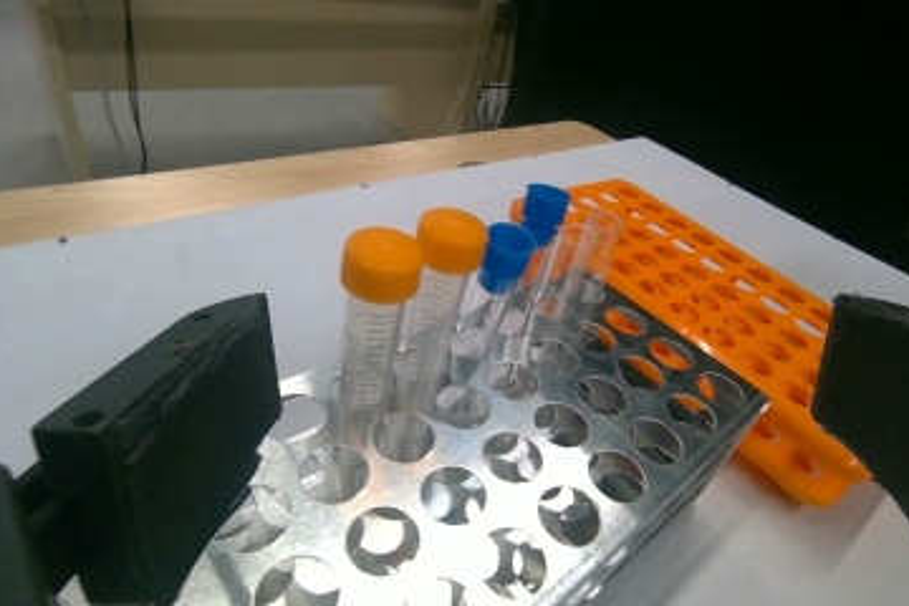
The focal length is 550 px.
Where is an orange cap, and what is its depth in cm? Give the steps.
Pixel: (382, 253)
Endpoints: (342, 265), (420, 265)
Span in pixels = 420 - 342 = 78 px
Actual span ≈ 1.9 cm
Depth = focal length × actual span / span in pixels = 550 × 1.9 / 78 = 13.4 cm
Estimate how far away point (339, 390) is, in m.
0.169
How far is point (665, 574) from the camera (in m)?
0.228
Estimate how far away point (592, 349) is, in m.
0.220
